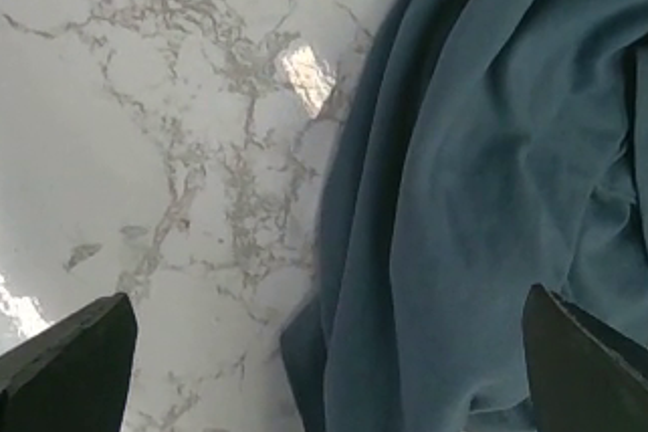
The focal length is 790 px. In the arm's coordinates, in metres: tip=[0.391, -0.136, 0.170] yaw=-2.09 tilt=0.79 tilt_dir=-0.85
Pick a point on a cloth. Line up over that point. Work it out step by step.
Cloth: pixel (640, 65)
Going straight down, the gripper lands at: (198, 203)
Error right in the picture: about 0.167 m
Error up in the picture: about 0.050 m
Picture right, in the arm's axes = (cos(yaw), sin(yaw)) = (cos(-2.09), sin(-2.09)) = (-0.496, -0.868)
Picture up, in the arm's axes = (-sin(yaw), cos(yaw)) = (0.868, -0.496)
Move = error right * picture right + error up * picture up = 0.167 * (-0.496, -0.868) + 0.050 * (0.868, -0.496) = (-0.039, -0.170) m
Goal = tip + move = (0.391, -0.136) + (-0.039, -0.170) = (0.352, -0.306) m
Length of the move = sqrt((-0.039)^2 + (-0.170)^2) = 0.174 m
Lined up before moving (within 0.02 m)? 0.174 >= 0.02, so no
